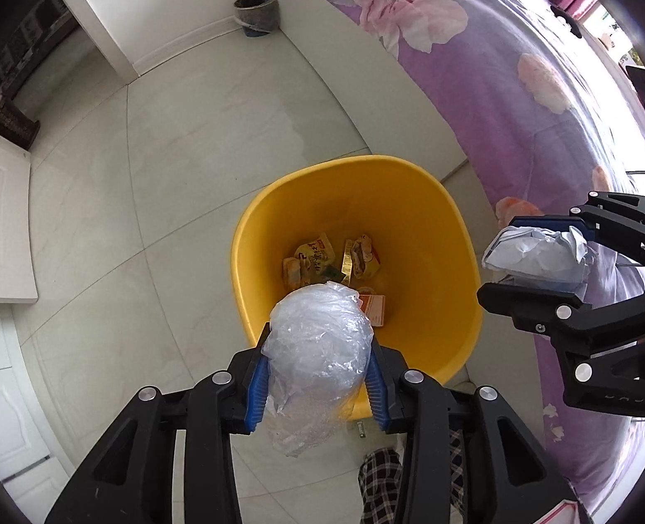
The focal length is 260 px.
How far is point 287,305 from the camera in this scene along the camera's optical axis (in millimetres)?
99

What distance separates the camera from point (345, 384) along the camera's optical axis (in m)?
0.08

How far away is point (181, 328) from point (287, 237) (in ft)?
1.40

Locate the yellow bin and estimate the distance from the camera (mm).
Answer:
(439,250), 257 mm

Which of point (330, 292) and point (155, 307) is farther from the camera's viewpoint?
point (155, 307)

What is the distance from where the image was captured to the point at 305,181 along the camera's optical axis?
224mm

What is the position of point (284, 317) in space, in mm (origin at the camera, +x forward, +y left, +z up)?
(95, 15, -21)

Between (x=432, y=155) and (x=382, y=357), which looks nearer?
(x=382, y=357)

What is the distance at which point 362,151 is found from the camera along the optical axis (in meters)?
0.63

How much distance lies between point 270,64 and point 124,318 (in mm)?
912

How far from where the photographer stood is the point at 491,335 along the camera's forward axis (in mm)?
435

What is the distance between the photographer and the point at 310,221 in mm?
331

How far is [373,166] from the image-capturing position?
0.22 metres

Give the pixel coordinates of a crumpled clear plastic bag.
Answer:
[319, 357]

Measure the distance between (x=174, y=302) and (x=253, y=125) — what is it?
20.47 inches

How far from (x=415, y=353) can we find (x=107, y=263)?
2.635ft

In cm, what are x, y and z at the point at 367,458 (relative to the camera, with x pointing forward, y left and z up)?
(48.9, -11.5, -48.9)

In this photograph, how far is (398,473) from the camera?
15.46 inches

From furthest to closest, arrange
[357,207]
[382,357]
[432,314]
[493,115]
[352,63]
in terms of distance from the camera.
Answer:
[352,63]
[357,207]
[432,314]
[493,115]
[382,357]
